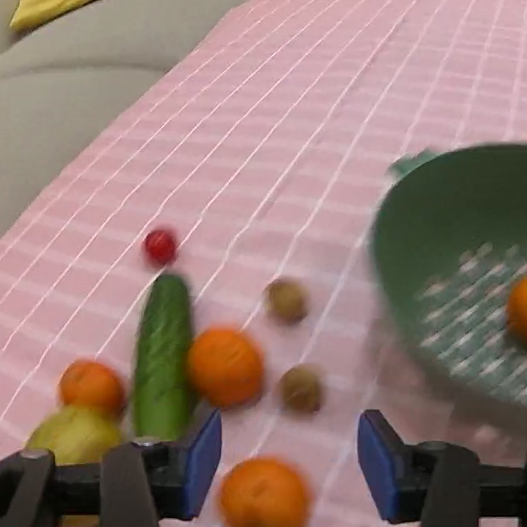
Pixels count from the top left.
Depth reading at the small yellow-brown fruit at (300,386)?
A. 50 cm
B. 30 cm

B.

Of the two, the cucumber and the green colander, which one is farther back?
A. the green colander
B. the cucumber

A.

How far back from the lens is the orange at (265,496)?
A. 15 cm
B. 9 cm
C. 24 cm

C.

